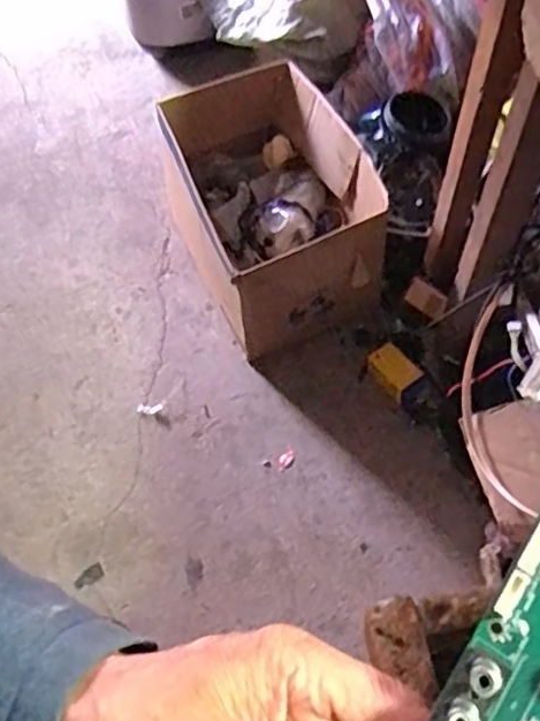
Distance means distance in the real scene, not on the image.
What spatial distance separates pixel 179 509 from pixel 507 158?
25.54 inches

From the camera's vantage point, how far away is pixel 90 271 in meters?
1.245

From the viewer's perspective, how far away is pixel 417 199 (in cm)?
121.0

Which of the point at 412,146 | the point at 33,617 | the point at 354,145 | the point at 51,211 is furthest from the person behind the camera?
the point at 51,211

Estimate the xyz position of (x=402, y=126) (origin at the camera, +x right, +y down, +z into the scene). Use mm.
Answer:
(227, -401, 1186)

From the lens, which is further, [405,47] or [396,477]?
[405,47]

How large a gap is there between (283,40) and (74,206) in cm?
49.1

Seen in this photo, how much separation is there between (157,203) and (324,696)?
1.176 meters

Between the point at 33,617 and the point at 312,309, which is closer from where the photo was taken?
the point at 33,617

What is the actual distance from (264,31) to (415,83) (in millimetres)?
292

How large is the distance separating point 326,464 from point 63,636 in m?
0.828

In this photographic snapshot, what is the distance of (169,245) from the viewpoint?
1292mm

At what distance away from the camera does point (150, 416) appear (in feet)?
3.677

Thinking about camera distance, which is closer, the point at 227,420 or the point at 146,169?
the point at 227,420

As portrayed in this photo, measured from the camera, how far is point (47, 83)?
1.458 meters

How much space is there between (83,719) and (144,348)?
3.076 feet

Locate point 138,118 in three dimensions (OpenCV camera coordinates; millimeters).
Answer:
(-269, -497, 1436)

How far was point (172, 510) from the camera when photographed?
105.5 centimetres

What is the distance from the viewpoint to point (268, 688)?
264 millimetres

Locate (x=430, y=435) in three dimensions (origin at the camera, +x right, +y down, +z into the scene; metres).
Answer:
(0.240, 0.110, 1.090)

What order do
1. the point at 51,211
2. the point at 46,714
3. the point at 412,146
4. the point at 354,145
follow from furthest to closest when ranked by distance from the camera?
the point at 51,211 → the point at 412,146 → the point at 354,145 → the point at 46,714

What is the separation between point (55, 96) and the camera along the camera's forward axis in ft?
4.742

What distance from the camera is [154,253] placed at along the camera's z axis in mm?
1281
